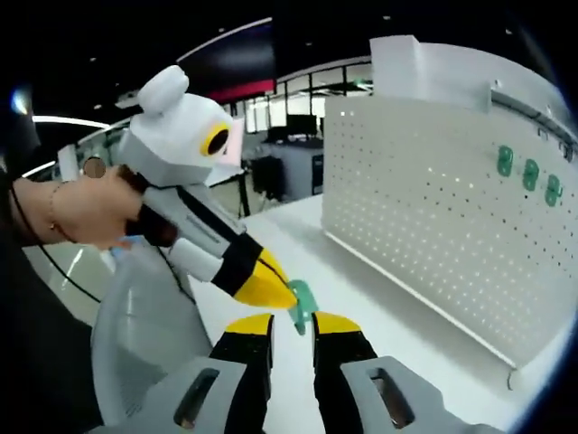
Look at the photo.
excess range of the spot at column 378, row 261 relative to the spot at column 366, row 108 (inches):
4.0
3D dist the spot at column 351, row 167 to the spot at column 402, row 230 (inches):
6.8
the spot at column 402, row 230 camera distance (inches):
13.1
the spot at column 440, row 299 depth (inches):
11.0
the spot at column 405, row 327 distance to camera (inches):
10.8
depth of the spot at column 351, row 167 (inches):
15.6
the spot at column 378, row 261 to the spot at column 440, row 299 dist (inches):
6.9
